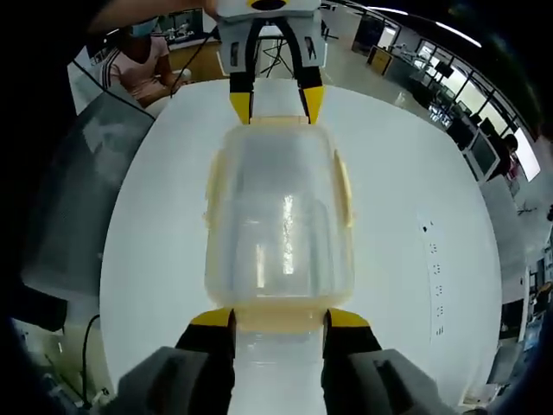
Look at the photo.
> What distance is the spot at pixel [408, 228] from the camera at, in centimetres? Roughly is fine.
around 27 centimetres
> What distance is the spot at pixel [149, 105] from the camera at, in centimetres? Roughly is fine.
around 57 centimetres
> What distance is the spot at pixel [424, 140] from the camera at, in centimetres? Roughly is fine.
around 42 centimetres
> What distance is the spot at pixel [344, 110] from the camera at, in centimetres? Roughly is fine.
around 40 centimetres
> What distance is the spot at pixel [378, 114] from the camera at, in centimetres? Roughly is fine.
around 42 centimetres
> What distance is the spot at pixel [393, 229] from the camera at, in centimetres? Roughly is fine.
around 27 centimetres
